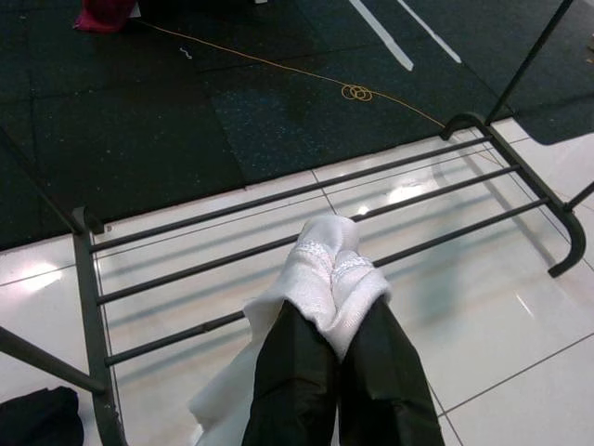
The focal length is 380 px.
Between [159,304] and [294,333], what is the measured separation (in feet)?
2.471

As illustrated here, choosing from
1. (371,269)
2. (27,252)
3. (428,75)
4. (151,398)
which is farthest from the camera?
(428,75)

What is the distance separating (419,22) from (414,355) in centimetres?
159.2

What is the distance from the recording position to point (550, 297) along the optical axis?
2.828 ft

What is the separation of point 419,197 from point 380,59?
658mm

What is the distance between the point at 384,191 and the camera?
0.972m

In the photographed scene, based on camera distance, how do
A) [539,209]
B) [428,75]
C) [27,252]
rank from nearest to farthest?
[27,252]
[539,209]
[428,75]

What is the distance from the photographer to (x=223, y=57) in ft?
3.804

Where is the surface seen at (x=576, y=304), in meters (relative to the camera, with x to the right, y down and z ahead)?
(0.633, 0.185, 0.861)

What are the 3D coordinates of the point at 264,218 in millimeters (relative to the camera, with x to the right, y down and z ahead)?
(-88, -11, 890)

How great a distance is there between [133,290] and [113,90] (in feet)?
2.184

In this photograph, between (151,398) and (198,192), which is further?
(198,192)

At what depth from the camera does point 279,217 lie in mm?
896

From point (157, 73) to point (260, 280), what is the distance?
707 mm

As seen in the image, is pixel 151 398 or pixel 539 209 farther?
pixel 539 209

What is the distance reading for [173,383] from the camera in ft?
2.227

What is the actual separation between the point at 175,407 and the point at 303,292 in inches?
27.31

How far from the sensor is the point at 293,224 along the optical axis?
89.0 cm

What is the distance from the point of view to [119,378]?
67.5 centimetres

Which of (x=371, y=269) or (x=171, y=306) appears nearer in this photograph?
(x=371, y=269)

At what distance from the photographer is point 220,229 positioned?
0.862 meters

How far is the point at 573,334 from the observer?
81.9 centimetres

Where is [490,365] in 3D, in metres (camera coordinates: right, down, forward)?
(0.385, 0.288, 0.761)
